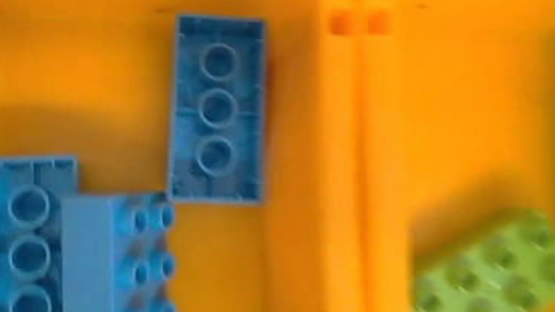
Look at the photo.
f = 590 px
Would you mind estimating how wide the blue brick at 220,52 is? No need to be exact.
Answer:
The true width of the blue brick at 220,52 is 3cm.
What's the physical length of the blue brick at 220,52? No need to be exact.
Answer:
The span of the blue brick at 220,52 along its longest direction is 6cm.
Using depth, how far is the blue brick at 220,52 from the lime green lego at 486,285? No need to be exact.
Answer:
The vector from the blue brick at 220,52 to the lime green lego at 486,285 has a length of 12cm.
